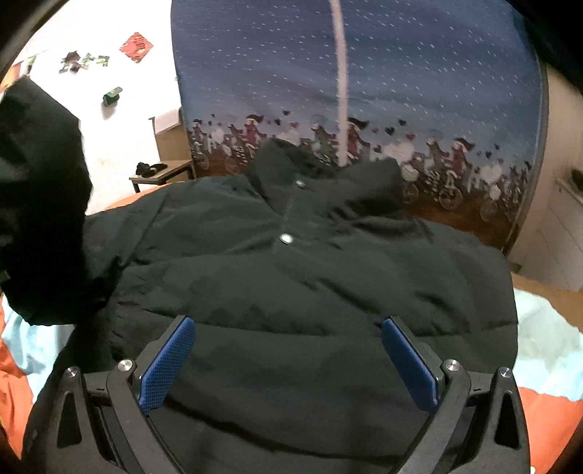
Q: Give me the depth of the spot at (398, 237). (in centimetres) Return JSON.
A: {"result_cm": 24.2}
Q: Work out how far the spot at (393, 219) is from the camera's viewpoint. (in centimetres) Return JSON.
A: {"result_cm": 25.3}
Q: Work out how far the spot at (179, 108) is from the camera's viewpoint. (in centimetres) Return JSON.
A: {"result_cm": 94.0}
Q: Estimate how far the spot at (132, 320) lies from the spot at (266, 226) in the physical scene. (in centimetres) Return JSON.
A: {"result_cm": 18.9}
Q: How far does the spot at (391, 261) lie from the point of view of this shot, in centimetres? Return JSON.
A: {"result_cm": 20.5}
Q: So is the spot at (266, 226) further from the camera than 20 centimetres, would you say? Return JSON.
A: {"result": true}
